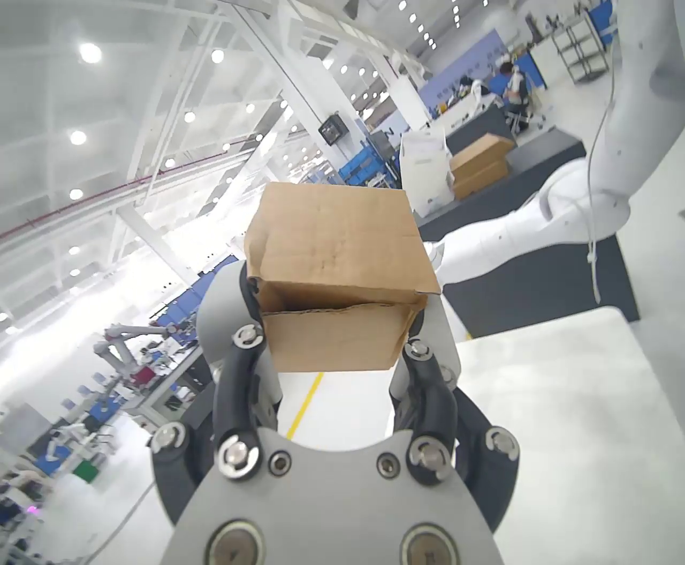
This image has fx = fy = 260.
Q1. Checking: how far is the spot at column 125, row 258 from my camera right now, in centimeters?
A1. 710.2 cm

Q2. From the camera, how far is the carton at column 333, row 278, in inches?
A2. 3.9 in

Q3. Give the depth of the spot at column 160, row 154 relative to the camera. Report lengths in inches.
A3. 251.2 in

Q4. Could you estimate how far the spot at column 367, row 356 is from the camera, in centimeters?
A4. 13.3 cm

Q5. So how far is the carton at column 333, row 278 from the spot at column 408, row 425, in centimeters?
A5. 5.6 cm

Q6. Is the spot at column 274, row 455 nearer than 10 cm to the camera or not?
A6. Yes

